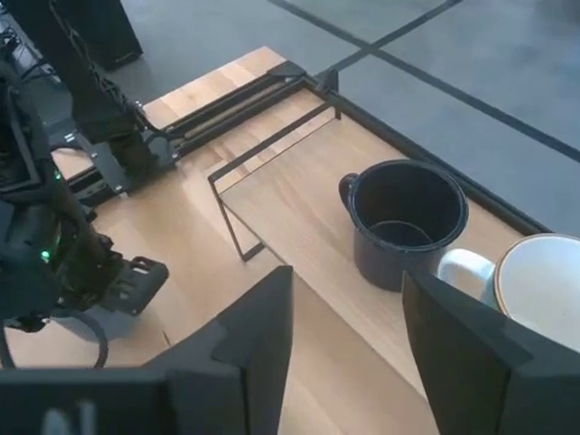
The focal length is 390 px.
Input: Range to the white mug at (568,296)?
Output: 23.9 centimeters from the camera.
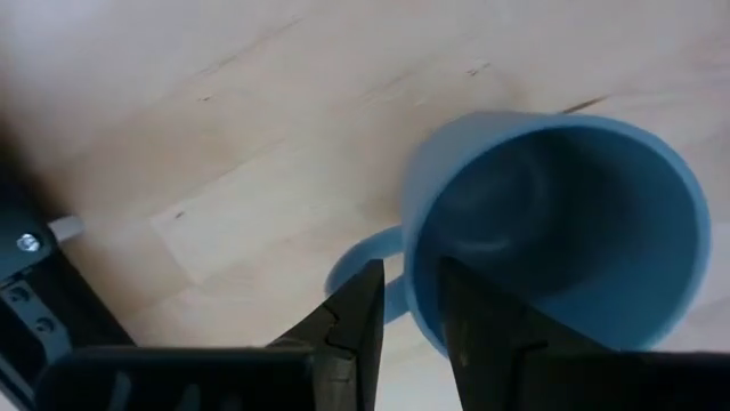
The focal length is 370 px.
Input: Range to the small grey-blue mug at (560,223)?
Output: 17.3 centimeters from the camera.
